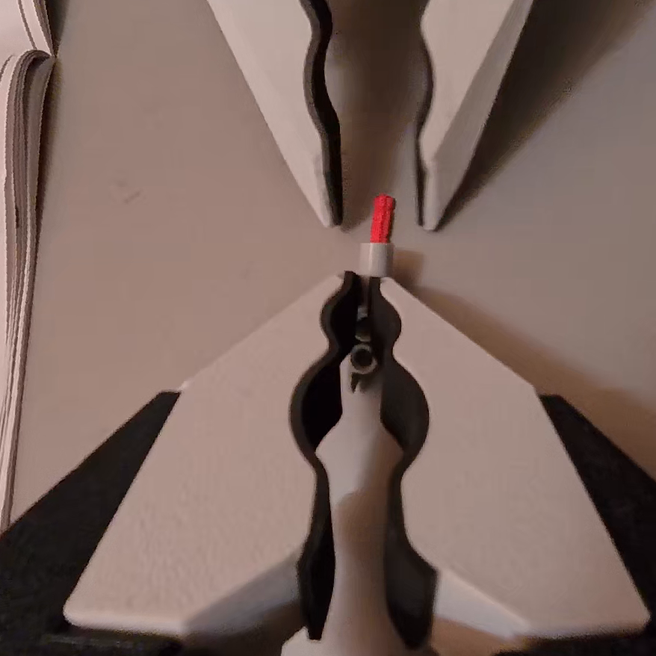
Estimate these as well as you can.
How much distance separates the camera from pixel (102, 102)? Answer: about 8.3 inches
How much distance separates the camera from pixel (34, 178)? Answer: about 8.2 inches
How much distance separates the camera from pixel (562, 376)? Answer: about 5.6 inches
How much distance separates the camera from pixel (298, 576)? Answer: about 2.7 inches
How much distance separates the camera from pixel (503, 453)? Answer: about 3.3 inches
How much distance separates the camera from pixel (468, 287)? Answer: about 6.1 inches
